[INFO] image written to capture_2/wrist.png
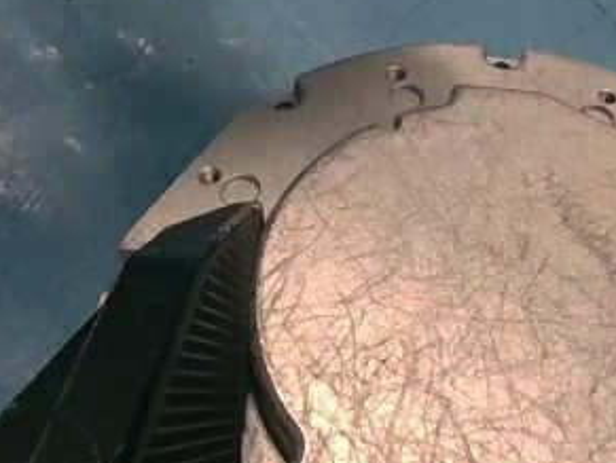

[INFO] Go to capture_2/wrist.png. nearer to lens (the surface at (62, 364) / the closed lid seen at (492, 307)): surface at (62, 364)
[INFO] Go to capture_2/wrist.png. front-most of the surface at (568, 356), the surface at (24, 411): surface at (24, 411)
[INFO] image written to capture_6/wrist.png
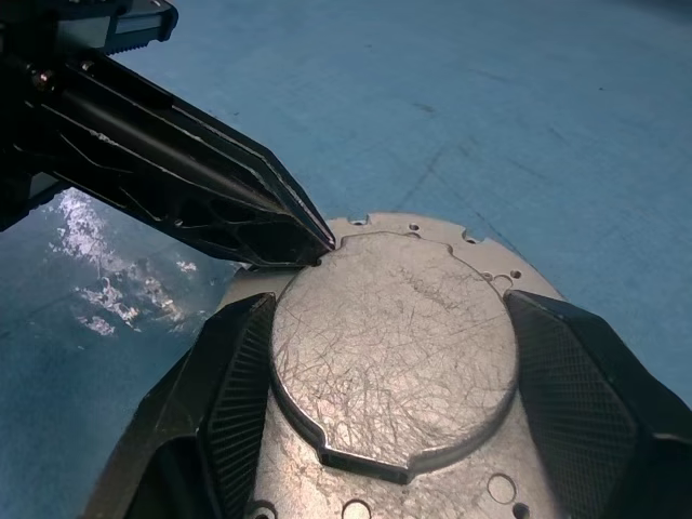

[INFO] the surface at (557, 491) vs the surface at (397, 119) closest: surface at (557, 491)
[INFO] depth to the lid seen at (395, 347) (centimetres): 9
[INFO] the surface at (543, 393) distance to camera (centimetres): 8
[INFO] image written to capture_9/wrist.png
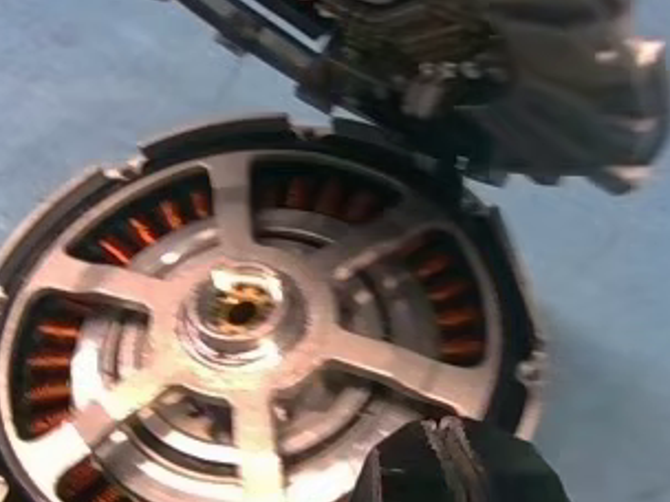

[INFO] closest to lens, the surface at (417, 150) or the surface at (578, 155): surface at (578, 155)
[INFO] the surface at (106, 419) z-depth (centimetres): 13
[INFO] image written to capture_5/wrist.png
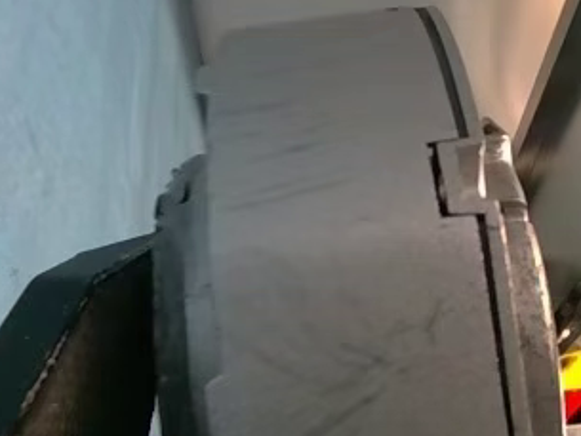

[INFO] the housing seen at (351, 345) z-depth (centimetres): 7
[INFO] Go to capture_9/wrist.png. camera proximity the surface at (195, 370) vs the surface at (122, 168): surface at (195, 370)
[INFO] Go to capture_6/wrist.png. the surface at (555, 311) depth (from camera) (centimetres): 8
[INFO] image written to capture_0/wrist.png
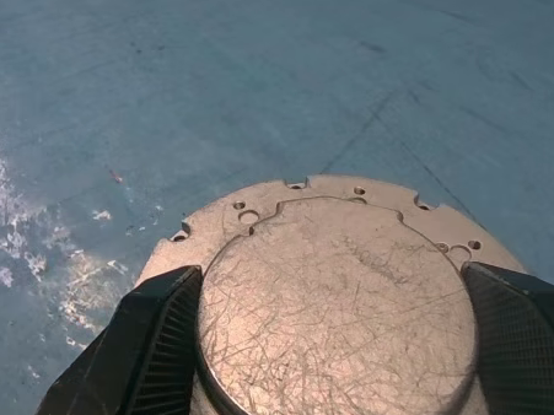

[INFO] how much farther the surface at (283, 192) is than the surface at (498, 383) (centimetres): 4
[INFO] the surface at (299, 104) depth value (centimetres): 22
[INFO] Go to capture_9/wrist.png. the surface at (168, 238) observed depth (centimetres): 16
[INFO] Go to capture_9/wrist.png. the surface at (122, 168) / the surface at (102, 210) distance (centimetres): 1
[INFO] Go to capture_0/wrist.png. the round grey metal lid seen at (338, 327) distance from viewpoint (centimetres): 9
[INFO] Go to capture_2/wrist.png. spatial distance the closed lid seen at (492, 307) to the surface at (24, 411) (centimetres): 5
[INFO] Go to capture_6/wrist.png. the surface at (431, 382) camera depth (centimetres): 9
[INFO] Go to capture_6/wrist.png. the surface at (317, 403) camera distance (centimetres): 9
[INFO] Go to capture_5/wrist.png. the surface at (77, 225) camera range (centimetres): 34
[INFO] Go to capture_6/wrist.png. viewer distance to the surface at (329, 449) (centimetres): 8
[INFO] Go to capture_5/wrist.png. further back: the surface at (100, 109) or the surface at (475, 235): surface at (100, 109)
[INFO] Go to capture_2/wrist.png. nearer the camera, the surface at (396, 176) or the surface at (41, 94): surface at (396, 176)
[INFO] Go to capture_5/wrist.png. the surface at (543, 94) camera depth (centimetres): 87
